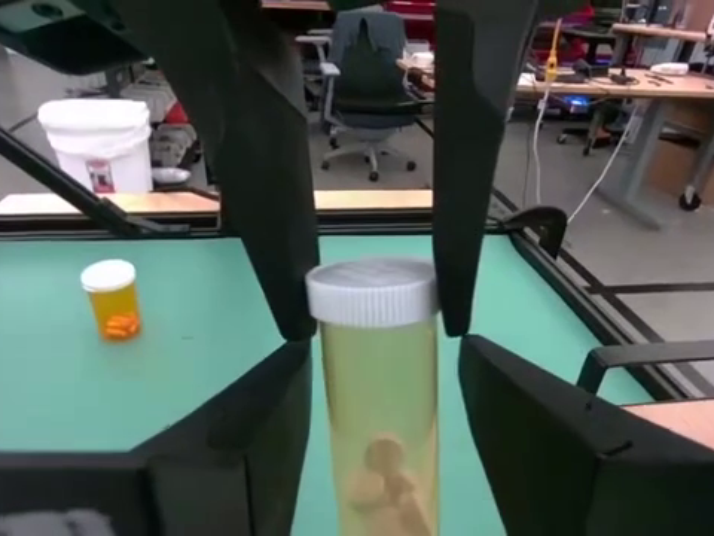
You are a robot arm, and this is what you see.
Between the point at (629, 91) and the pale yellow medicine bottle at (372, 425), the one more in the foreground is the pale yellow medicine bottle at (372, 425).
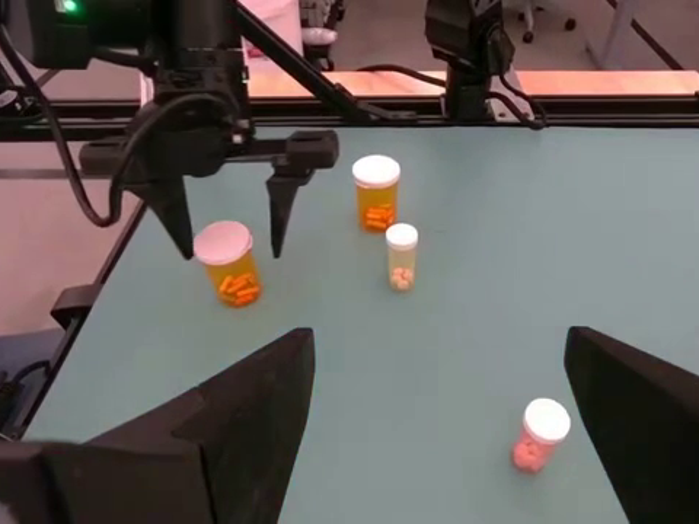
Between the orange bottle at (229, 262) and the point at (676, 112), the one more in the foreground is the orange bottle at (229, 262).
